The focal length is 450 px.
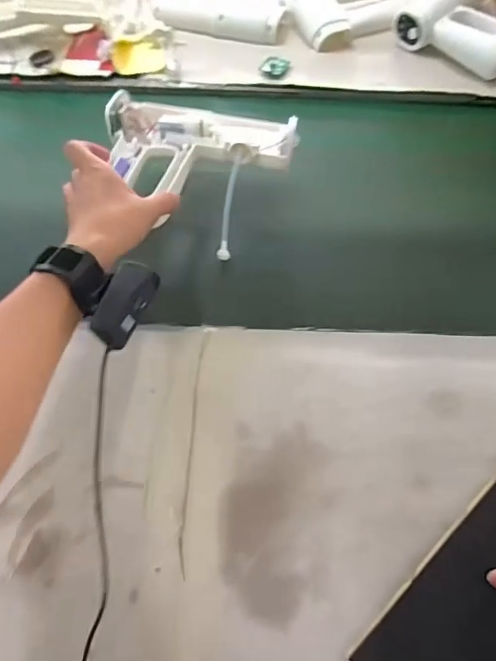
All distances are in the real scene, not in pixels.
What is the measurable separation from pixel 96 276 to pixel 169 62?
1.589 feet

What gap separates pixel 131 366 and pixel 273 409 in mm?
148

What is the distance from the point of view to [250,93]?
0.71m

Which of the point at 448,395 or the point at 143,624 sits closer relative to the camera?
the point at 143,624

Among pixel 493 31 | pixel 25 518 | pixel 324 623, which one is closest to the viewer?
pixel 324 623

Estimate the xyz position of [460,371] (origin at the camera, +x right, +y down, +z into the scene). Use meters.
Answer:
(0.216, 0.043, 0.441)

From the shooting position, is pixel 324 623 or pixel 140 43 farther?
pixel 140 43

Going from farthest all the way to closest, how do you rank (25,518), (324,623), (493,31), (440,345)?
(493,31)
(440,345)
(25,518)
(324,623)

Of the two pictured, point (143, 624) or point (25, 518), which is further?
point (25, 518)

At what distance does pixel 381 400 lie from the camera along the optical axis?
0.43m

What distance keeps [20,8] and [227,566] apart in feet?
2.59

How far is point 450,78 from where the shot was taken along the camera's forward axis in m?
0.68

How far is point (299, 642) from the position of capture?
0.34 metres

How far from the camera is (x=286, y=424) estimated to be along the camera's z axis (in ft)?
1.41

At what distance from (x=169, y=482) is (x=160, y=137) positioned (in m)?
0.41

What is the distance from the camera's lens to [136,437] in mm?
425

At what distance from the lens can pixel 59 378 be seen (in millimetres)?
455

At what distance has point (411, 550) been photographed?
368mm

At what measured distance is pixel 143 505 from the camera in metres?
0.40

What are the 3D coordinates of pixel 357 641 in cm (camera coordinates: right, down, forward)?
(8.8, 25.2, 33.8)

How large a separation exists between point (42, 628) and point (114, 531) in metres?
0.09

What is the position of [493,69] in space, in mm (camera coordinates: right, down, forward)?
(349, -368, 654)

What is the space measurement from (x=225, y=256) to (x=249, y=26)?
1.399 ft
